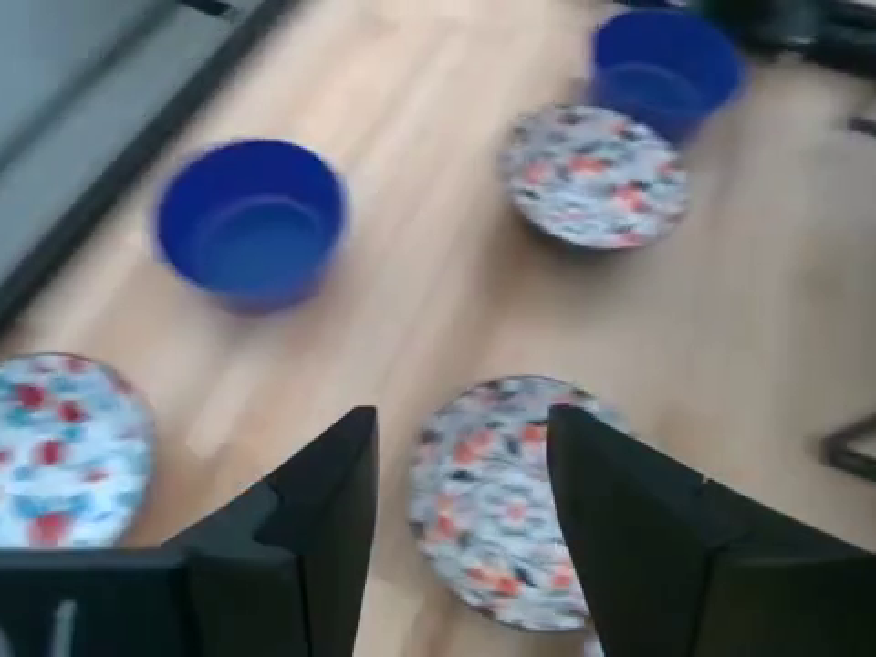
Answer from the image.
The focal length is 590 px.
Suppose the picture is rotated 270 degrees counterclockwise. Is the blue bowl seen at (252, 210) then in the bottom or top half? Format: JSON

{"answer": "top"}

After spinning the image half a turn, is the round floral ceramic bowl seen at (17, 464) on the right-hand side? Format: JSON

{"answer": "yes"}

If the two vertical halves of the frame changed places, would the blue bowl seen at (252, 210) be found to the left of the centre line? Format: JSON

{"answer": "no"}

